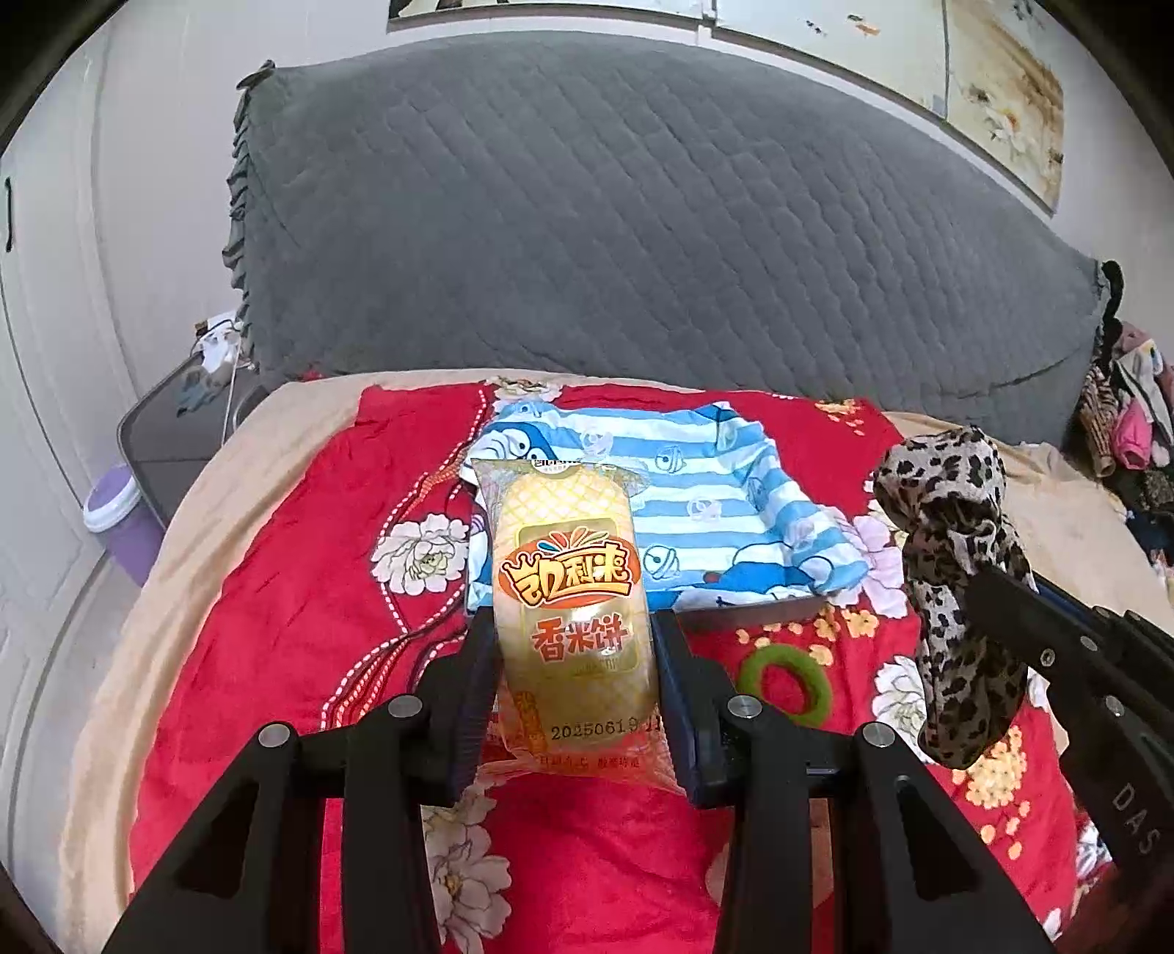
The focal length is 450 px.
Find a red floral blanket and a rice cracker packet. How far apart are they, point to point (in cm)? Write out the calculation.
Red floral blanket: at (540, 862), depth: about 21.6 cm
Rice cracker packet: at (577, 697), depth: about 10.1 cm
Gap across the image: about 18.0 cm
Depth gap = 21.6 - 10.1 = 11.5 cm
Distance = sqrt(gap across the image^2 + depth gap^2) = sqrt(18.0^2 + 11.5^2) = 21.4 cm
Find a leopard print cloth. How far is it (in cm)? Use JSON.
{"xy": [943, 485], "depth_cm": 10.1}
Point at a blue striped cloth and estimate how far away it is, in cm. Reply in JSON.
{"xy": [727, 531], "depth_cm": 43.5}
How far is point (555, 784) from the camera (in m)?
0.259
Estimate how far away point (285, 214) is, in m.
0.509
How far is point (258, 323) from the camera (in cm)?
61.4
